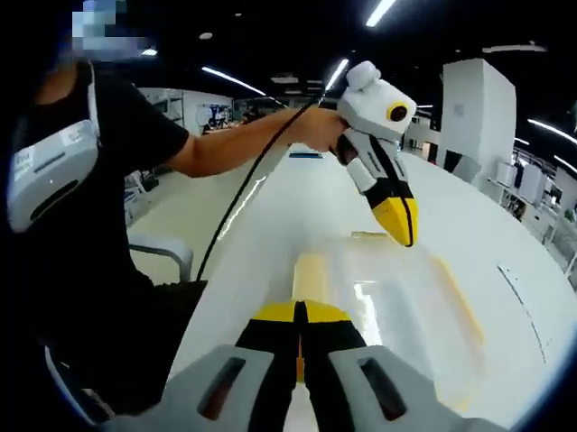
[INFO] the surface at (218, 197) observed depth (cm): 240.4
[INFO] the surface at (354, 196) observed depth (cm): 51.7
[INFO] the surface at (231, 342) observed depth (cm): 16.7
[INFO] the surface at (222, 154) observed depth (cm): 28.5
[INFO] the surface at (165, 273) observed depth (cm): 122.0
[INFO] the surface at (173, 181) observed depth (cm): 313.4
